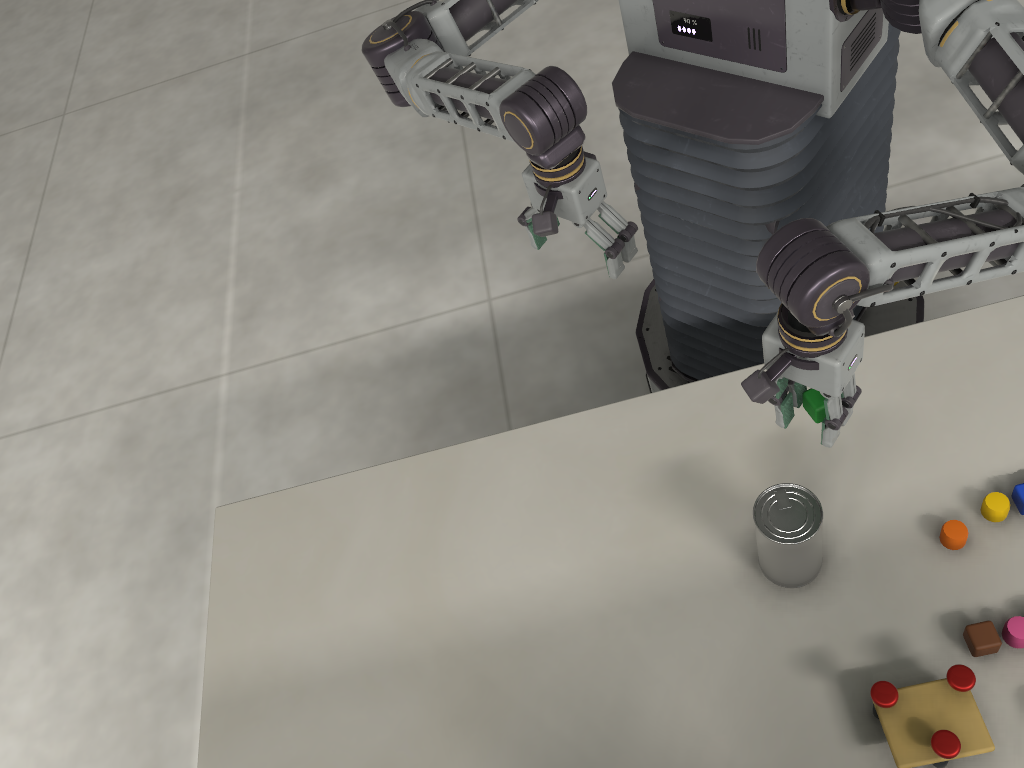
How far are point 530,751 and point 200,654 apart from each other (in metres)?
1.314

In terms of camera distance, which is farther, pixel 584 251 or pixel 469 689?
pixel 584 251

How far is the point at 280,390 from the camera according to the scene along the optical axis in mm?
2582

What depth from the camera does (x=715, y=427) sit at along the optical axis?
130.0cm

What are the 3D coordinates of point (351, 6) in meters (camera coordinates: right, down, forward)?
(-0.627, -1.475, 3.629)

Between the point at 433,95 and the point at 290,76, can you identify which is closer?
the point at 433,95

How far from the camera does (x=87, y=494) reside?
2.551m

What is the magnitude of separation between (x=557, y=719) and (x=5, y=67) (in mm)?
4161

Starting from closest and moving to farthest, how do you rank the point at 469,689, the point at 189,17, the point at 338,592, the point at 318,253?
the point at 469,689, the point at 338,592, the point at 318,253, the point at 189,17

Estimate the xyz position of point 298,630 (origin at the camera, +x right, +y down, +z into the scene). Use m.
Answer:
(-0.297, 0.343, 1.291)

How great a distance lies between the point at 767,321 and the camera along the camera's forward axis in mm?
1620

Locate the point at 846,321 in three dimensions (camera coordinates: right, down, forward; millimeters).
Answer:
(292, -55, 810)

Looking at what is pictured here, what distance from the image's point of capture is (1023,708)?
39.63 inches

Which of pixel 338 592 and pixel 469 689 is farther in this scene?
pixel 338 592

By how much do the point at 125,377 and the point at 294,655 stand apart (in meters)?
1.775

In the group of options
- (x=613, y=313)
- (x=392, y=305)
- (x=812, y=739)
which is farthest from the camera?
(x=392, y=305)

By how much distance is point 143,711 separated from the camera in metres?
2.131

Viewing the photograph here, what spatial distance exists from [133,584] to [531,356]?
1161 millimetres

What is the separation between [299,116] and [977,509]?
9.075 feet

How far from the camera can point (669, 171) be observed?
4.767 ft

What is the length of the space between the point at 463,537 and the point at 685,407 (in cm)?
36.6

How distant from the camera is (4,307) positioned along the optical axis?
3.123 meters

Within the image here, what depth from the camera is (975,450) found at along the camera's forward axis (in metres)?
1.183
